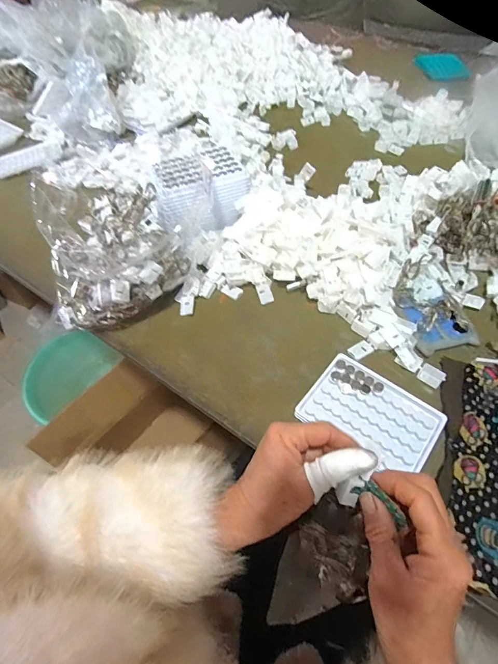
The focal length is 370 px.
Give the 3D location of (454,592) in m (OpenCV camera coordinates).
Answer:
(0.130, 0.165, 0.238)

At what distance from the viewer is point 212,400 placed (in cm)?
43.1

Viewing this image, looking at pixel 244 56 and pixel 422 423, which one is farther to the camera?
pixel 244 56

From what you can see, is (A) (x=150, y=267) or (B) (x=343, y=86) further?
(B) (x=343, y=86)

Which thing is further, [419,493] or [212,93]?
[212,93]

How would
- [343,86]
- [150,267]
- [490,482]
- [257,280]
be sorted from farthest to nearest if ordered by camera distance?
[343,86]
[257,280]
[150,267]
[490,482]

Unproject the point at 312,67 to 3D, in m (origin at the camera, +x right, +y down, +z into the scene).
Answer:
(0.150, -0.631, 0.895)

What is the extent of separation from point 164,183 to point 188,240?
8.9 cm

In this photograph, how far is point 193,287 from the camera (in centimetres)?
51.5

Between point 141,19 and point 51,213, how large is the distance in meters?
0.931

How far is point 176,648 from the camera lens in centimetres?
24.7

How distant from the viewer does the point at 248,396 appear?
0.434 meters

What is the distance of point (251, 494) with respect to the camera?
11.24 inches

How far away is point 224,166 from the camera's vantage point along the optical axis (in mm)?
543

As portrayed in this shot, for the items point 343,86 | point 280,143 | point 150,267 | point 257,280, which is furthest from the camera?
point 343,86

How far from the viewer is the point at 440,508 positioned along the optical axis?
10.63 inches

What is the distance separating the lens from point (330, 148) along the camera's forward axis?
75.4 centimetres

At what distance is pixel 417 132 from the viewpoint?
0.749m

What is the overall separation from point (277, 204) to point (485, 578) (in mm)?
473

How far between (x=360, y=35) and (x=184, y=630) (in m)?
1.406

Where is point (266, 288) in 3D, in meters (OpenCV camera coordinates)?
(0.024, -0.060, 0.513)

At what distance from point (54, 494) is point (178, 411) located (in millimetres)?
868

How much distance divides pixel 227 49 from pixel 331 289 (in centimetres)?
79.3
